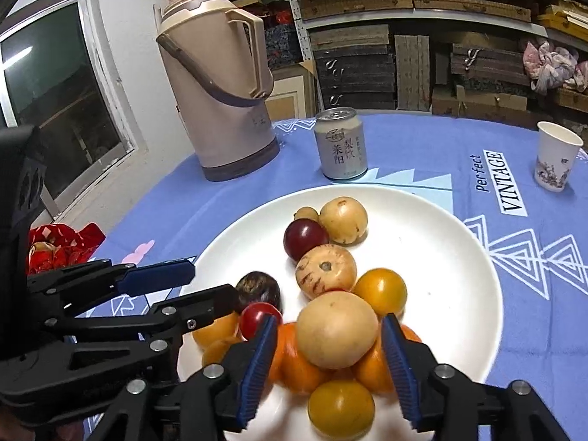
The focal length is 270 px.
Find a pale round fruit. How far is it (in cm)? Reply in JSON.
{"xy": [337, 331], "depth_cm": 12.4}
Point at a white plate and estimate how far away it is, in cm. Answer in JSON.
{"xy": [455, 272], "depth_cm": 20.3}
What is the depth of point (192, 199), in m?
0.415
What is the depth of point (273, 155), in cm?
45.9
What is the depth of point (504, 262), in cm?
21.6
